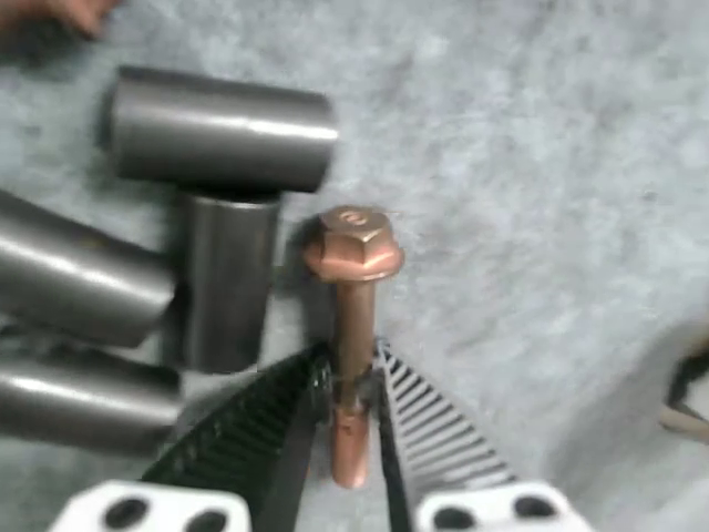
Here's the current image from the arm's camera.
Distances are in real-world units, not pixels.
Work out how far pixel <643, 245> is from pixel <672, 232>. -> It comes to 11 millimetres.
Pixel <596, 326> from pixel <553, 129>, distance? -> I get 69 millimetres.
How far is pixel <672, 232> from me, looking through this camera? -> Looks like 148 millimetres.
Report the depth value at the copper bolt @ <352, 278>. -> Somewhere near 97 millimetres.
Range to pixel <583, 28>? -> 108 millimetres.
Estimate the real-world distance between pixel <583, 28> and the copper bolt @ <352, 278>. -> I get 74 millimetres.
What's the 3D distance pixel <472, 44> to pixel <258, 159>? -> Somewhere around 51 millimetres.
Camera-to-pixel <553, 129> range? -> Maybe 117 millimetres.
